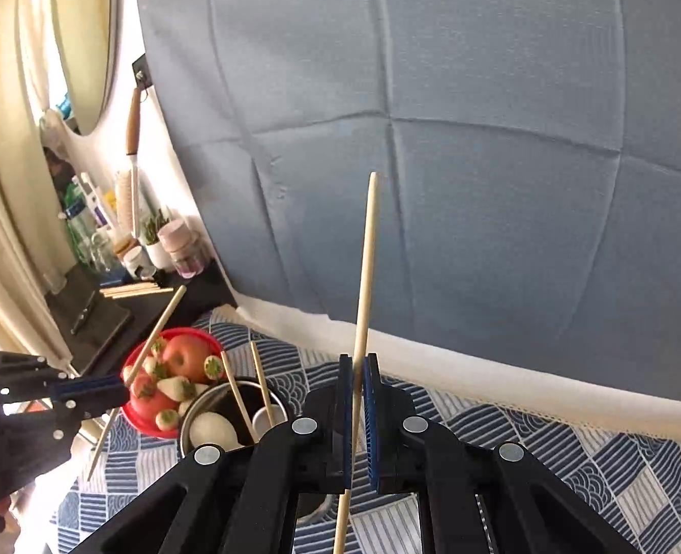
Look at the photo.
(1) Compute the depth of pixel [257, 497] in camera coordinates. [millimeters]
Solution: 51 millimeters
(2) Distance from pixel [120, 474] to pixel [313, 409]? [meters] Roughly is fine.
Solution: 0.47 meters
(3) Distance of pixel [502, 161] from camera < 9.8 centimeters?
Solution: no
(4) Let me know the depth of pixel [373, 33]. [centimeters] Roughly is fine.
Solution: 21 centimeters
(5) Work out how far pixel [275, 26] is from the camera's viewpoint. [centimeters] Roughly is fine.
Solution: 23 centimeters
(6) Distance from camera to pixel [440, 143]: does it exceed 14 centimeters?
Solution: yes
